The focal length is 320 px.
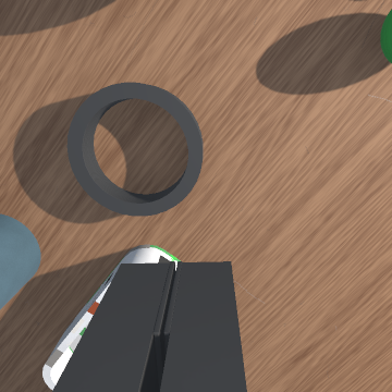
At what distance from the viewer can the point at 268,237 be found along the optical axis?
274 mm

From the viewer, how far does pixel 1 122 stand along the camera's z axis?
254 mm

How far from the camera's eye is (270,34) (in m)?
0.227

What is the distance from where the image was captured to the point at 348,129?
0.244 m

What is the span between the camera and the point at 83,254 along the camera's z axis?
0.285 meters

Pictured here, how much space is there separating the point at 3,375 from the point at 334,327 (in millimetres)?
330

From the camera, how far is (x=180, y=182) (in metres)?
0.238

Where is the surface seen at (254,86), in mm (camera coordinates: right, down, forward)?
(44, -83, 238)

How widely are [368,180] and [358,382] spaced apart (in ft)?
0.711

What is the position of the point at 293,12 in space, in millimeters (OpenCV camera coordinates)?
(69, -130, 222)

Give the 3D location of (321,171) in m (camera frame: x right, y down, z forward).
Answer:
(0.103, -0.020, 0.255)

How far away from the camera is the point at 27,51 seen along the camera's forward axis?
238 millimetres

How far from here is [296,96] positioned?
0.783ft

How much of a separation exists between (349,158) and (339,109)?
0.132 ft

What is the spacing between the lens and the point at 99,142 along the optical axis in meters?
0.255
